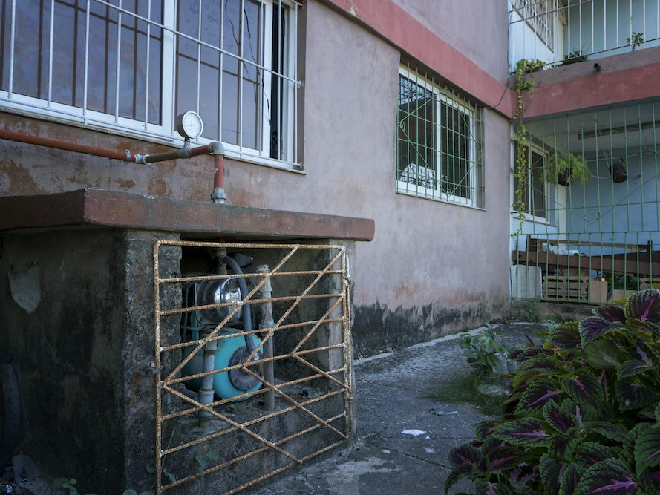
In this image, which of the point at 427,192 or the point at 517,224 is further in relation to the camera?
the point at 517,224

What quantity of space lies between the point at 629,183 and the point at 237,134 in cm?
915

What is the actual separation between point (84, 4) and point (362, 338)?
10.9 feet

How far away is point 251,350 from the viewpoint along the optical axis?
89.8 inches

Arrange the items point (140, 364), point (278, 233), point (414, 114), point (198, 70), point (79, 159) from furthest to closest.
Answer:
point (414, 114)
point (198, 70)
point (79, 159)
point (278, 233)
point (140, 364)

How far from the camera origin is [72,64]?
8.86ft

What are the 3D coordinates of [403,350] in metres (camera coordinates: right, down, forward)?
(0.76, 1.07, 4.92)

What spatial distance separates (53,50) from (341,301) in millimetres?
2107

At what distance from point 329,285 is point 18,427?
61.2 inches

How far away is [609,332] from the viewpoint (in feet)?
3.62

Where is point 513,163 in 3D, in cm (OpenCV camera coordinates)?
(280, -128, 730)

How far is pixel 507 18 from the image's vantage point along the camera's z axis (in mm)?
7244

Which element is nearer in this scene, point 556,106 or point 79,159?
point 79,159

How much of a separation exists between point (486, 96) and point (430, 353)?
12.3 feet

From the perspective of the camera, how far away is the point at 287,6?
4043mm

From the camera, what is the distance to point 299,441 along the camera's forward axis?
231 cm

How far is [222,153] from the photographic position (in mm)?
2326

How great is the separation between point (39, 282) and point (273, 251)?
120 cm

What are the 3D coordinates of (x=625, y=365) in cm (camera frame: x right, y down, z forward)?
(63, 25, 103)

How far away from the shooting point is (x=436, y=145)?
5879 millimetres

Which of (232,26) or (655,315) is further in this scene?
(232,26)

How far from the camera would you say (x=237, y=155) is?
348 cm

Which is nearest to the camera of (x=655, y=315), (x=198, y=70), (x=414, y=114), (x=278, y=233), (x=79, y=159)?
(x=655, y=315)
